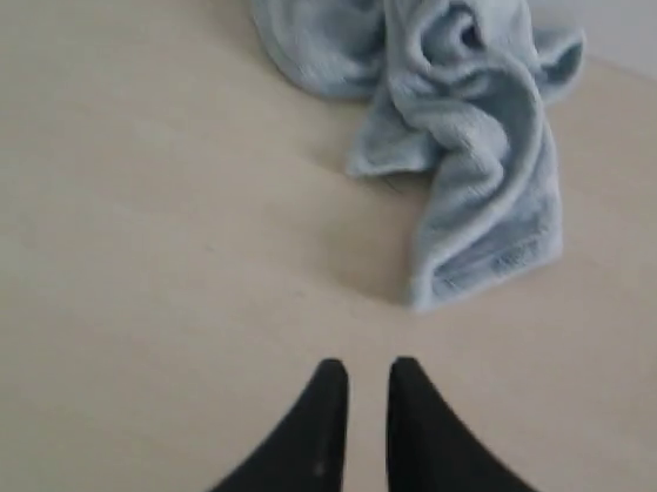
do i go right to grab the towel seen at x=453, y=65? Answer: Yes.
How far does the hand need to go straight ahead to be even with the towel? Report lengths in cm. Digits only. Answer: 34.8
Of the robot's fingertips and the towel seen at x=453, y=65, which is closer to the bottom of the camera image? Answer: The robot's fingertips.
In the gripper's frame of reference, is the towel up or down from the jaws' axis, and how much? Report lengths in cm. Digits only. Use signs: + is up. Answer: 4.7
